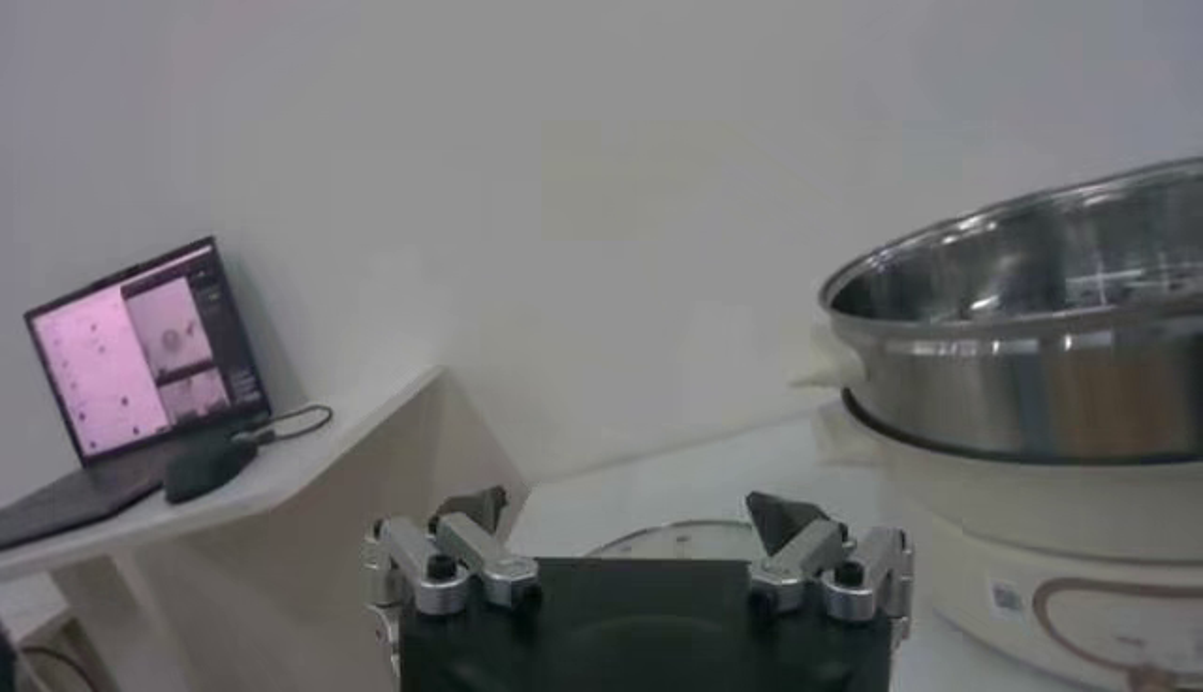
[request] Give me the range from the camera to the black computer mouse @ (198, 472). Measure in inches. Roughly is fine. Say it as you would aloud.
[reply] twenty-three inches
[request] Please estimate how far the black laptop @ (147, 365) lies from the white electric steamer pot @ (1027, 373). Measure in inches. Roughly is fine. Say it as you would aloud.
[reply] forty-one inches
